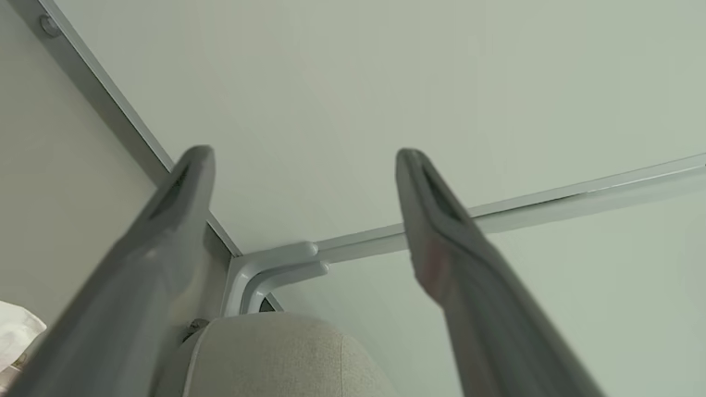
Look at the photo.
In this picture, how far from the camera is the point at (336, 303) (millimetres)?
around 1070 mm
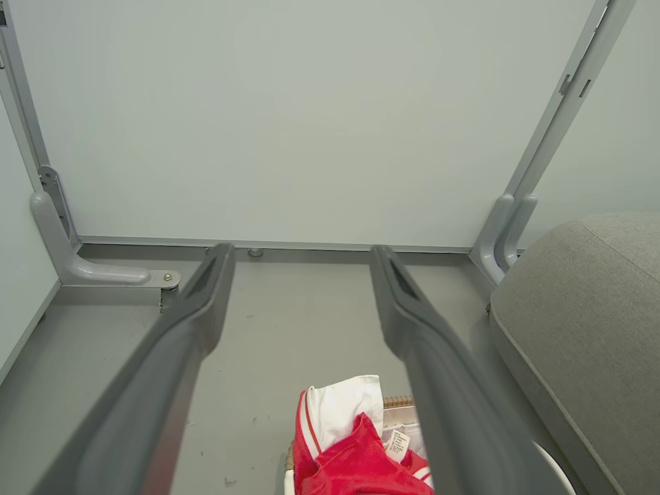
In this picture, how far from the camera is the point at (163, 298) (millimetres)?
around 628 mm
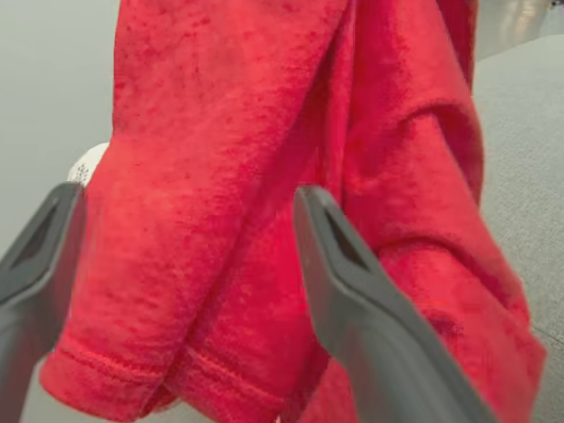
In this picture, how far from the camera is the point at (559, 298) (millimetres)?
around 429 mm
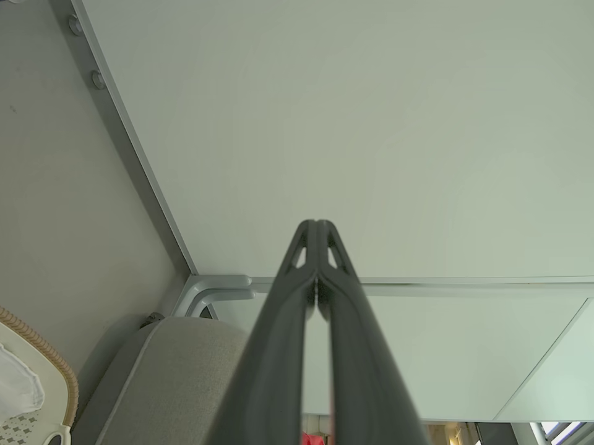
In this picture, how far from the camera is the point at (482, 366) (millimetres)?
around 1064 mm
